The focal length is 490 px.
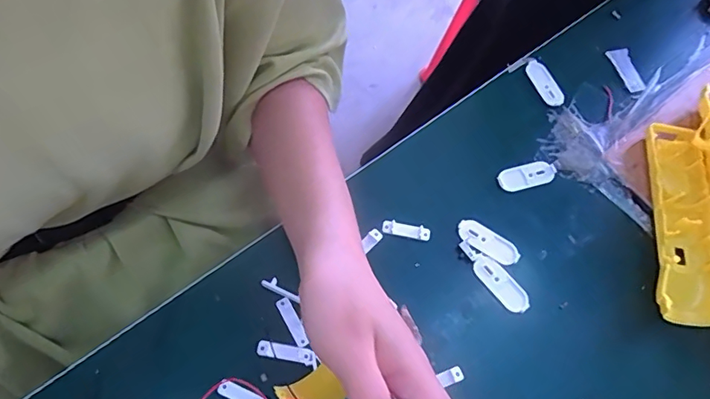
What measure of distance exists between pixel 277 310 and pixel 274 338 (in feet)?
0.06

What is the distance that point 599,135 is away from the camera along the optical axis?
43.2 centimetres

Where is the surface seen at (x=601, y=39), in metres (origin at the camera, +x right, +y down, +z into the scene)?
(0.244, -0.158, 0.487)

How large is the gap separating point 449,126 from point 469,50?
0.33 m

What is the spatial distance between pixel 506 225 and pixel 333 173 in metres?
0.15

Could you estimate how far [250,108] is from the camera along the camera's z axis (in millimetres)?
382

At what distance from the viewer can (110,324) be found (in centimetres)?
39.7

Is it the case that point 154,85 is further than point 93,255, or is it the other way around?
point 93,255

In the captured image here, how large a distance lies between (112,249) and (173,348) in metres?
0.11

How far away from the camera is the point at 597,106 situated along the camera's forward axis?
1.482 feet

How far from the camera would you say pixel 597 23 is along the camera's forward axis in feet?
1.63

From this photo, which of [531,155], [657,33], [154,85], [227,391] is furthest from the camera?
[657,33]

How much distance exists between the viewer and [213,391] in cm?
33.1

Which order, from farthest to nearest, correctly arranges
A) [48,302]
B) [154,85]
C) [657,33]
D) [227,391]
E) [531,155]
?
[657,33] > [531,155] > [48,302] > [227,391] > [154,85]

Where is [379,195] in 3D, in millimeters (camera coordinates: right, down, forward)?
(20, -3, 394)

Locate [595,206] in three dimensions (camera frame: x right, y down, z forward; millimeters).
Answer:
(200, 6, 411)

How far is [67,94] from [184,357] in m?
0.19

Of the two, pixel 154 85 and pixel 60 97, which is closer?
pixel 60 97

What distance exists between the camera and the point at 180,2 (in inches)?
10.28

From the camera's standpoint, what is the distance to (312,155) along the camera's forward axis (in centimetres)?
33.6

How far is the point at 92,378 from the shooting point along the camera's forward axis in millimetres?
331

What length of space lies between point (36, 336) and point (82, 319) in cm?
3.6

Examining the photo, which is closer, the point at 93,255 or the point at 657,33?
the point at 93,255
